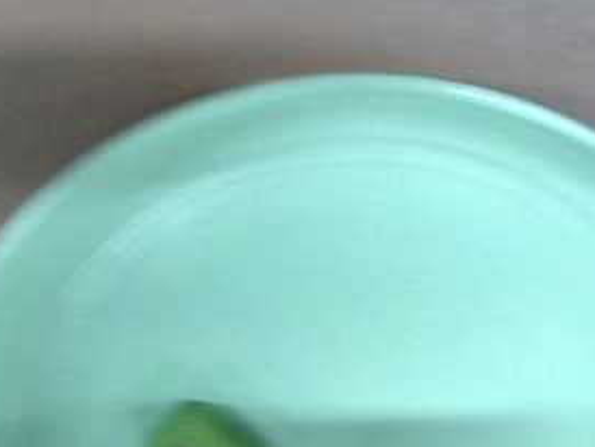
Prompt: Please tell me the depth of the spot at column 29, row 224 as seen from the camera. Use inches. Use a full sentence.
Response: The range from the camera to the spot at column 29, row 224 is 6.8 inches.

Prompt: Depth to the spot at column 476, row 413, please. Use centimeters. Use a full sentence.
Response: The camera is separated from the spot at column 476, row 413 by 19.5 centimeters.

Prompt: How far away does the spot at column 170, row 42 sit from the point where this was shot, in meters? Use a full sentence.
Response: The distance from the camera to the spot at column 170, row 42 is 0.186 meters.

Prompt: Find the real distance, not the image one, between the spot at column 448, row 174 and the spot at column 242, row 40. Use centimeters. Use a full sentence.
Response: The distance from the spot at column 448, row 174 to the spot at column 242, row 40 is 5.3 centimeters.

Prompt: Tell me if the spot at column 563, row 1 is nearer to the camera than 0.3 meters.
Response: Yes.

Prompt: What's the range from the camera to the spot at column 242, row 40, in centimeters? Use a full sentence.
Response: From where the picture was taken, the spot at column 242, row 40 is about 18.6 centimeters away.

